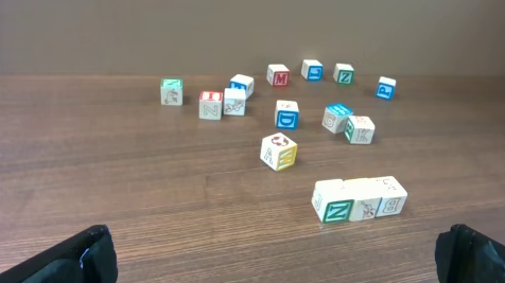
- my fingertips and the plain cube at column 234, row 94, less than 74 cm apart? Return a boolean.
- True
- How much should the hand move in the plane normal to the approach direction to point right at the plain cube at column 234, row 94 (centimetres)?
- Left: 6.7 cm / down: 10.9 cm
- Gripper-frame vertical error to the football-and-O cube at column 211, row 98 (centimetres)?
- Down: 10.9 cm
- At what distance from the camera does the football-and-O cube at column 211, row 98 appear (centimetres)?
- Around 47.8 cm
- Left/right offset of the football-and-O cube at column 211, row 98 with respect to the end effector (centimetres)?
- Left: 9.8 cm
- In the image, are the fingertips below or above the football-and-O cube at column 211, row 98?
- Below
